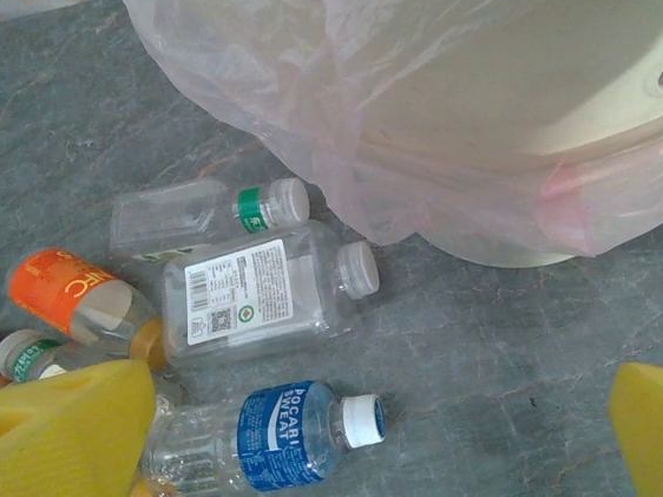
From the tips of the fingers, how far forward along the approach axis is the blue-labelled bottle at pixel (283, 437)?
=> 12.5 cm
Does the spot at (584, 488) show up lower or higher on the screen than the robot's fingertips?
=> Lower
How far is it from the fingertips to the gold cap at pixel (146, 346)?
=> 32.8 cm
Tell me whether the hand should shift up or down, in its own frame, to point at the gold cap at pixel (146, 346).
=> Down
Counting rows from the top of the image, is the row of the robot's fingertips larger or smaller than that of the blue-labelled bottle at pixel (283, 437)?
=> Smaller
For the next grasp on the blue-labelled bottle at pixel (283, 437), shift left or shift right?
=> Left
